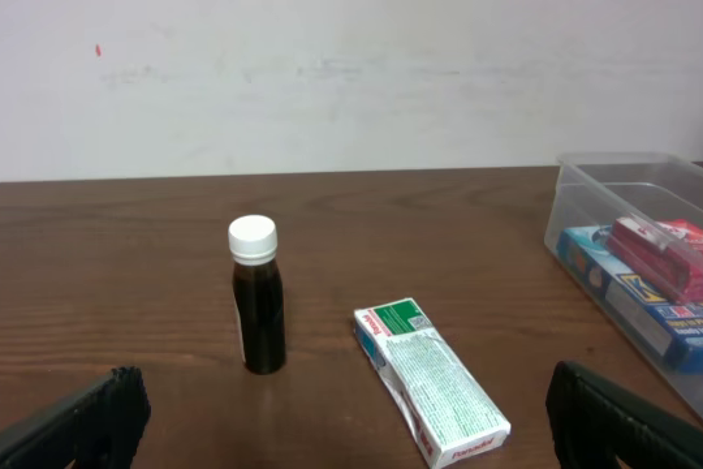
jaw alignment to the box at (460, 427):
right 7.1 cm; down 13.3 cm
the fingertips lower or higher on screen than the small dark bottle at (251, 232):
lower
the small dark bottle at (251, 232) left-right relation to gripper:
left
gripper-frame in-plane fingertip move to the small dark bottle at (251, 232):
left 5.2 cm; down 4.0 cm
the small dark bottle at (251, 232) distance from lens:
25.8 cm
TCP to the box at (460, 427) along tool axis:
9.7 cm
